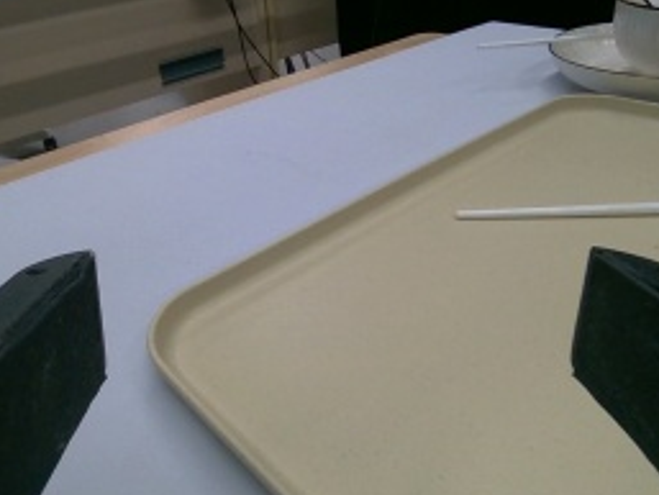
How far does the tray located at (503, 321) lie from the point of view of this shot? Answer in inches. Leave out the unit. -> 9.3
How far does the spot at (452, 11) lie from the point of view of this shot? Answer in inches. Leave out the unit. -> 47.5
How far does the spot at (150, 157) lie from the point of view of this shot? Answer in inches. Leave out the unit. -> 16.1
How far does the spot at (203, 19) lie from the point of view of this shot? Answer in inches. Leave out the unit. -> 57.2
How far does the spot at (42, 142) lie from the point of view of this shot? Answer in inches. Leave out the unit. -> 51.9
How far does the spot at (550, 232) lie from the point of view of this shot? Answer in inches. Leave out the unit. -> 11.5
